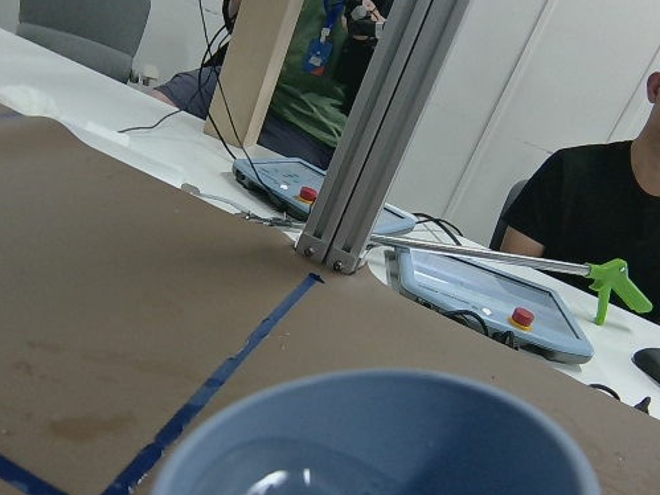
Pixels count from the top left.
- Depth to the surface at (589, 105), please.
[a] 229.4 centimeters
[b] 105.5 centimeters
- [a] 229.4 centimeters
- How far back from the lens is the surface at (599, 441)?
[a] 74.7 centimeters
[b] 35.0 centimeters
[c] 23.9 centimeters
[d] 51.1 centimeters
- [d] 51.1 centimeters
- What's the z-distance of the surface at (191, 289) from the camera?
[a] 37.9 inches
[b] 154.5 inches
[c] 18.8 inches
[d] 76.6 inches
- [c] 18.8 inches
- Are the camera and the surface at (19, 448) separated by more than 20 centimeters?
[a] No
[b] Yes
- [b] Yes
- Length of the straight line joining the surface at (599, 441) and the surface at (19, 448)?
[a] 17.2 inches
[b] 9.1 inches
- [a] 17.2 inches
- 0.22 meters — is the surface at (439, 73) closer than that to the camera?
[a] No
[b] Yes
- [a] No
